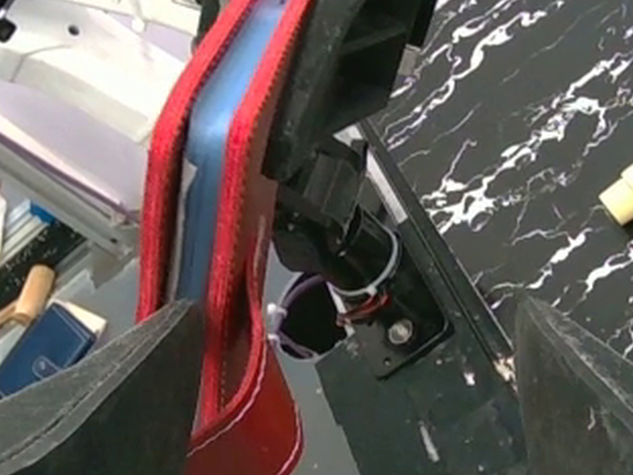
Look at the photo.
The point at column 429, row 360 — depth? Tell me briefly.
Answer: Around 57.4 centimetres.
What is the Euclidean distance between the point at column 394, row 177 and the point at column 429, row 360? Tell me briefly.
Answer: About 19.0 centimetres, straight-line.
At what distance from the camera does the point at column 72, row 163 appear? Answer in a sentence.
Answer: It's roughly 86.1 centimetres from the lens.
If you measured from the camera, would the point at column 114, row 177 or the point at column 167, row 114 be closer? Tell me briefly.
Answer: Closer: the point at column 167, row 114
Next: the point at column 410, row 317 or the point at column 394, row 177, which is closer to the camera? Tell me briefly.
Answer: The point at column 410, row 317, it seems.
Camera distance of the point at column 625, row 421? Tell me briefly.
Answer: Depth: 8.8 centimetres.
